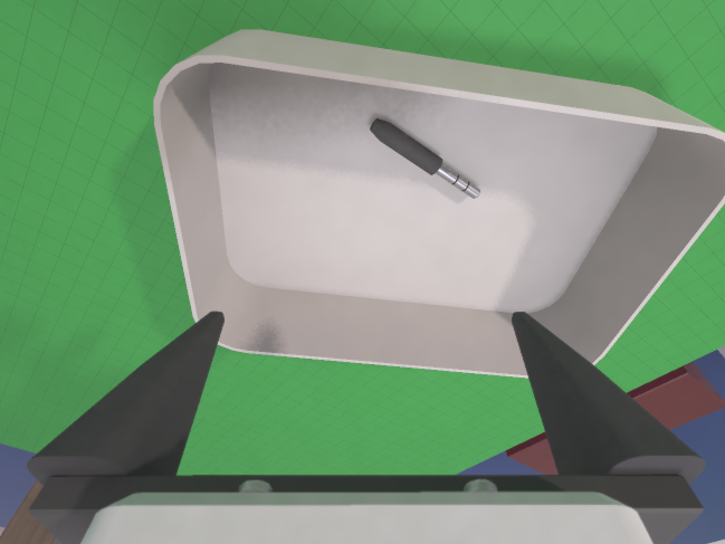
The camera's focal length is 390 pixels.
Pixel (21, 3) has a depth from the camera of 6.8 inches.
Measured from the camera, the plug at (420, 155) is 7.9 inches away.
Looking through the camera, the bin at (402, 236) is about 9.6 inches away.
The distance from the camera to pixel (442, 110) comes out to 7.6 inches.
Pixel (407, 251) appears at a camera distance of 9.9 inches.
